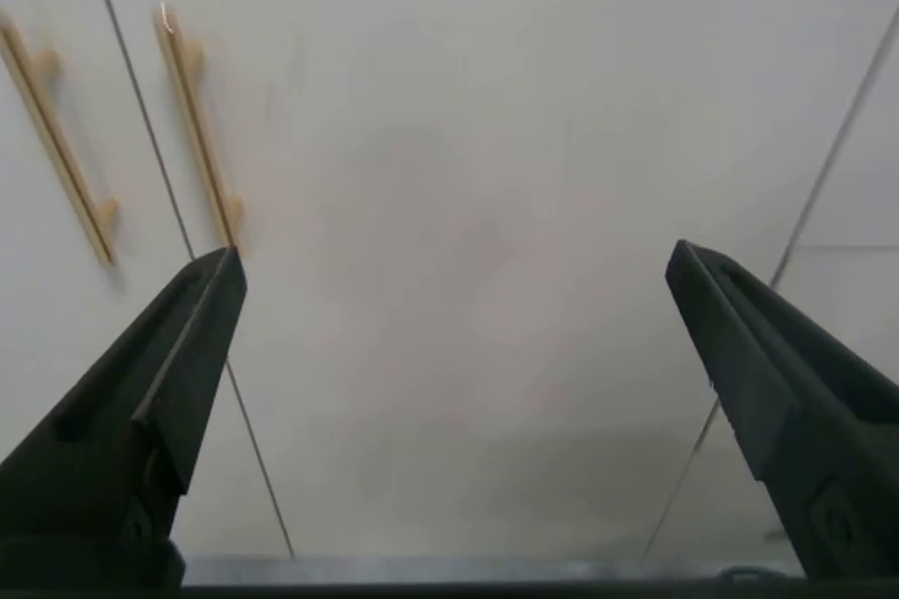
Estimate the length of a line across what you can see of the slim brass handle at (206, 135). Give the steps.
True span ~ 12.3 cm
Edges: (169, 9), (235, 232)
Apparent span = sqrt((235 - 169)**2 + (232 - 9)**2) = 233 px
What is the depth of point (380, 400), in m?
0.460
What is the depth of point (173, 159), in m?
0.314
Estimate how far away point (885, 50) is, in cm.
27.6
